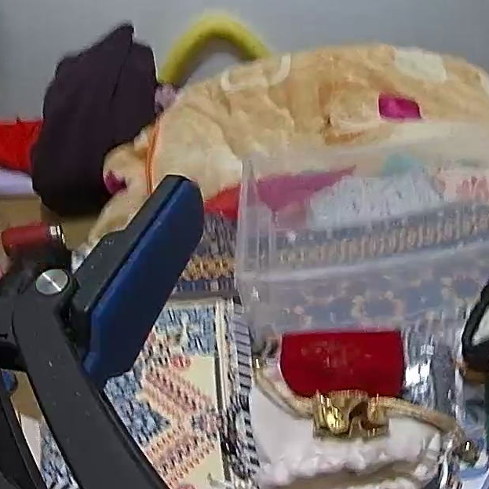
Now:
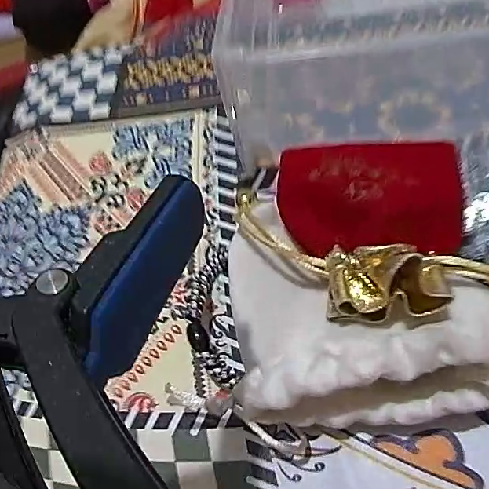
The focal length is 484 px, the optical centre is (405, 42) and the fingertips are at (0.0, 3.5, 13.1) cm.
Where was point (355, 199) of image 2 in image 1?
[330, 366]
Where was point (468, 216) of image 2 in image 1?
[407, 376]
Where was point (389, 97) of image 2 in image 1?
[360, 293]
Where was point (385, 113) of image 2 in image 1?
[357, 305]
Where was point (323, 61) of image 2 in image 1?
[312, 278]
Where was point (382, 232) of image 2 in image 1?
[348, 384]
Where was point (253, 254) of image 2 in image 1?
[264, 398]
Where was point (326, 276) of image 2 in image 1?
[312, 412]
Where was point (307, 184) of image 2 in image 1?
[299, 357]
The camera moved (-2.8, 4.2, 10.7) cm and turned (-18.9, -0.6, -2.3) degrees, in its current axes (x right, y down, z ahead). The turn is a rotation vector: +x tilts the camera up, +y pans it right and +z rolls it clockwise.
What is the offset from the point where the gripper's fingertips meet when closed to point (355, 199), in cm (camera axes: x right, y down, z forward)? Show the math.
In image 1: (330, 366)
Lens distortion: too large to triangulate
Estimated depth ≈ 16.3 cm
Right of the camera ≈ -1.7 cm
Down from the camera ≈ 5.5 cm
Offset = (right, down, depth) - fingertips = (-1.7, 5.5, 16.3) - (0.0, 3.5, 13.1) = (-1.7, 2.0, 3.2) cm
Would the fingertips close on that exact spot? no
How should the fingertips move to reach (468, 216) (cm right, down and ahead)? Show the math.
In image 1: (407, 376)
Lens distortion: too large to triangulate
Estimated depth ≈ 18.4 cm
Right of the camera ≈ 2.5 cm
Down from the camera ≈ 7.0 cm
Offset = (right, down, depth) - fingertips = (2.5, 7.0, 18.4) - (0.0, 3.5, 13.1) = (2.5, 3.5, 5.3) cm
Would the fingertips close on that exact spot? no
